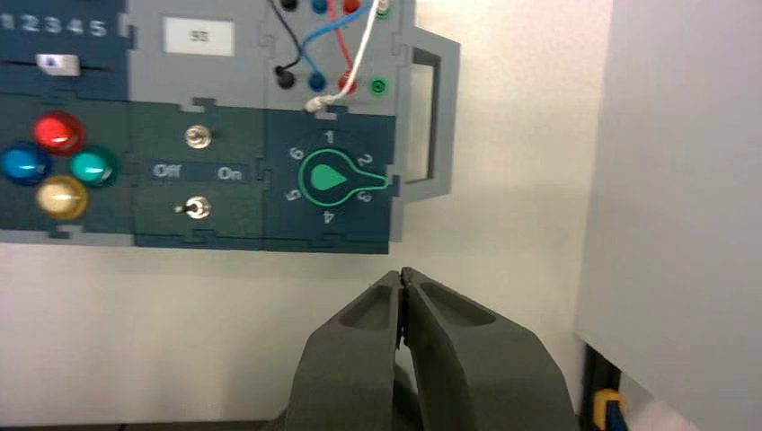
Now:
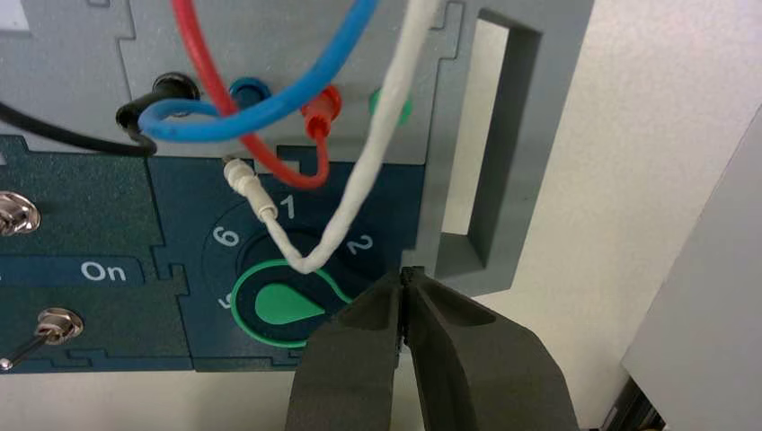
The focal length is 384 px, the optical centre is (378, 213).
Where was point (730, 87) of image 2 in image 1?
[576, 115]
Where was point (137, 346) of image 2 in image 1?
[234, 228]
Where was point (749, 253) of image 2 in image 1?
[615, 208]
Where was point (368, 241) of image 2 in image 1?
[369, 158]
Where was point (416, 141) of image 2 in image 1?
[390, 104]
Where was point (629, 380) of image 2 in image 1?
[588, 349]
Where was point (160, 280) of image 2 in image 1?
[257, 180]
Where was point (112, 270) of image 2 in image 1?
[234, 173]
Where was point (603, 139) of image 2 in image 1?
[510, 146]
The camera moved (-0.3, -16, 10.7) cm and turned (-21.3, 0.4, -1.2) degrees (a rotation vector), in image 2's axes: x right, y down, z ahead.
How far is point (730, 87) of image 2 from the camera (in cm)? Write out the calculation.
In image 1: (576, 115)
Lens distortion: small
With the camera's turn undone = (576, 115) rotated by (21.3, -0.4, 1.2) degrees = (614, -56)
Disparity in y = -56 - 87 = -143 px
Pixels from centre = -56 - 213 = -269 px
Depth = (focal length × move down - pixels from centre × move ahead) / disparity = (384 × (-16) - (-269) × 10.7) / (-143) = (-6144 - (-2878.3)) / (-143) = -3265.7 / (-143) = 22.8 cm
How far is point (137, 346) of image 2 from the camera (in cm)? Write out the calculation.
In image 1: (234, 228)
Lens distortion: small
With the camera's turn undone = (234, 228) rotated by (21.3, -0.4, 1.2) degrees = (224, 77)
Disparity in y = 77 - 346 = -269 px
Pixels from centre = 77 - 213 = -136 px
Depth = (focal length × move down - pixels from centre × move ahead) / disparity = (384 × (-16) - (-136) × 10.7) / (-269) = (-6144 - (-1455.2)) / (-269) = -4688.8 / (-269) = 17.4 cm
